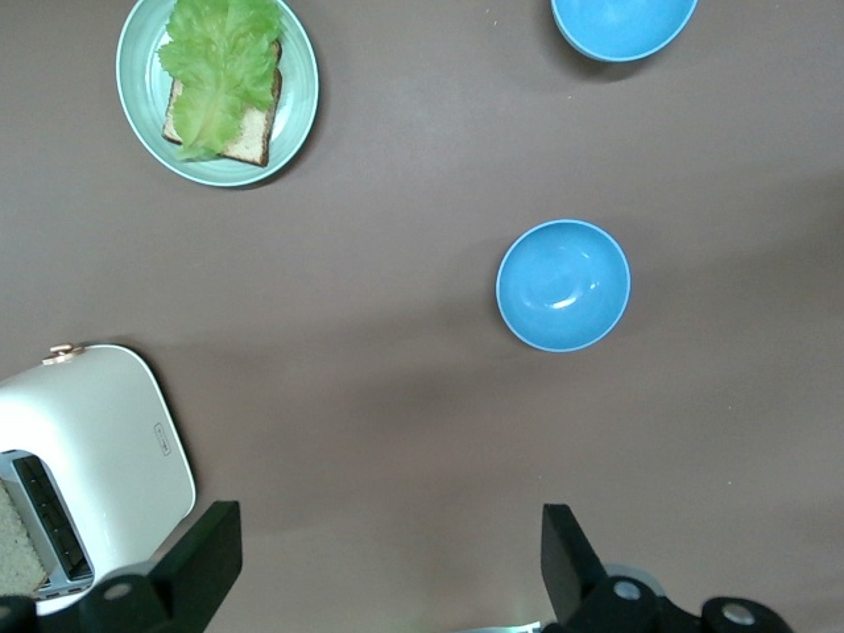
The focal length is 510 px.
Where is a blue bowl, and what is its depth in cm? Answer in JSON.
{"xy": [563, 276], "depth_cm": 54.8}
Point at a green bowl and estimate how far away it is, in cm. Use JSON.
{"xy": [145, 82], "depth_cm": 51.1}
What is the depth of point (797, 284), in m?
0.555
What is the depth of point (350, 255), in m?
0.558
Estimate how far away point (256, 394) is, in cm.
59.8
